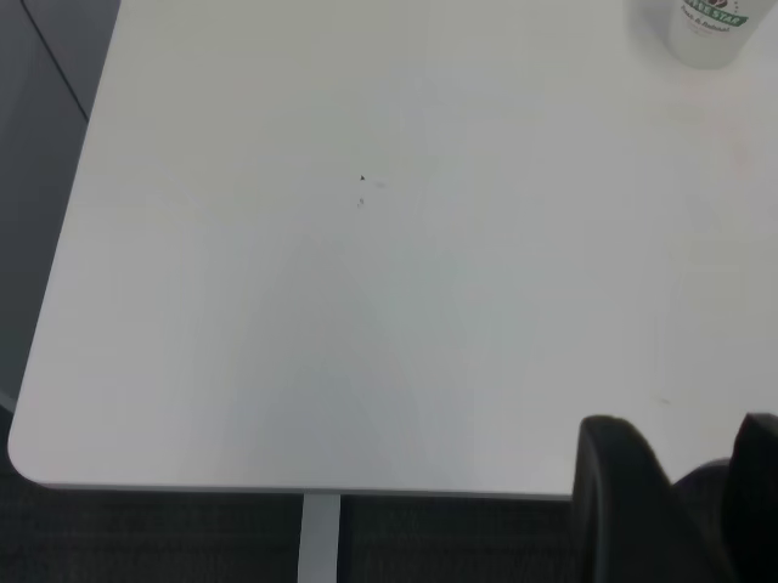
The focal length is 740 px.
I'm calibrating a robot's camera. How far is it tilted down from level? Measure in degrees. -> 64°.
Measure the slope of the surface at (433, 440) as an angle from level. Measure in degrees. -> 0°.
